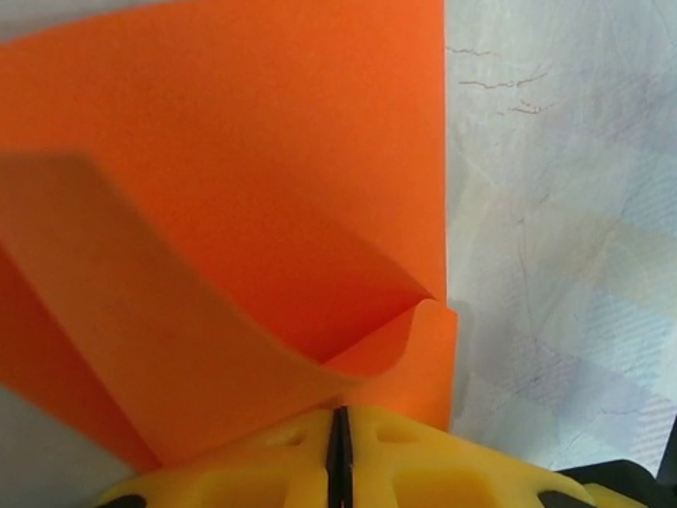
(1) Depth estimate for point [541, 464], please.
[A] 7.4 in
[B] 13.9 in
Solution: A
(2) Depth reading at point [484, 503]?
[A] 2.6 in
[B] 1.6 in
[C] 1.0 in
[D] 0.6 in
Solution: A
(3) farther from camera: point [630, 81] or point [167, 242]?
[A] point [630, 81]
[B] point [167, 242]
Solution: A
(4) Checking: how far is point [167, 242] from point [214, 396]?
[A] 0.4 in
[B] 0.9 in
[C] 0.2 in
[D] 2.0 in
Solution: B
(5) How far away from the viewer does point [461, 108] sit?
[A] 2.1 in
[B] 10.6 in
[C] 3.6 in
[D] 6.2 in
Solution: C
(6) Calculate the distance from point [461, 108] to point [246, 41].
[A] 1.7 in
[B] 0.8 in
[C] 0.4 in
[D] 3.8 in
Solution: A
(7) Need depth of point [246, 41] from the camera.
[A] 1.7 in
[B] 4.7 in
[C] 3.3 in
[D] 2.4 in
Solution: D
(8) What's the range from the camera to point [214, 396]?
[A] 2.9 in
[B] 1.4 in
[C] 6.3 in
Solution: A
